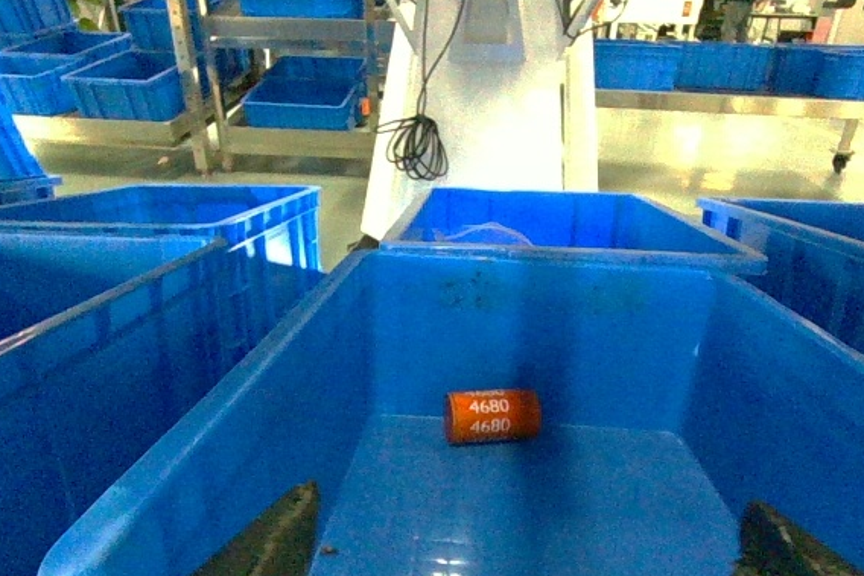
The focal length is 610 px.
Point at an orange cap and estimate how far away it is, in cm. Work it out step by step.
Location: (493, 415)
Edges: (446, 419), (541, 413)
Size in pixels = √((541 - 446)² + (419 - 413)²) = 95 px
Physical size ≈ 8.5 cm
Distance from the camera = focal length · physical size / size in pixels = 610 · 8.5 / 95 = 54.6 cm
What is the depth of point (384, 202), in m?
1.350
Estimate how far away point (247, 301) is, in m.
0.693
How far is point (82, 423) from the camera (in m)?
0.366
